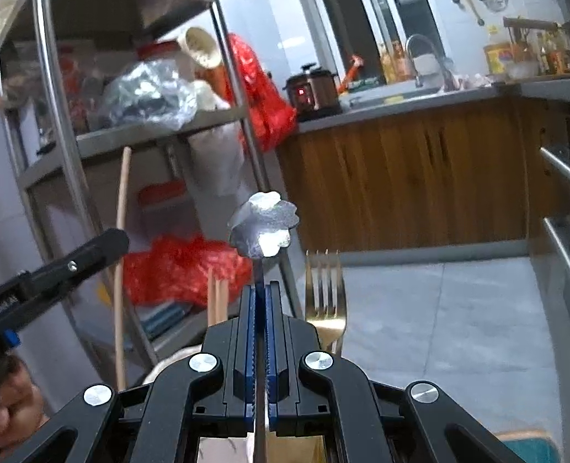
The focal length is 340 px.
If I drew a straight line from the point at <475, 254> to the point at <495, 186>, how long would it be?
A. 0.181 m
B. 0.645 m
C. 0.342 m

C.

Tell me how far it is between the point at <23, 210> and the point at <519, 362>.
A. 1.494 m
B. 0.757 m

A.

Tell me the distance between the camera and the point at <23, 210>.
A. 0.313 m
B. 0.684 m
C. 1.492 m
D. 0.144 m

B.

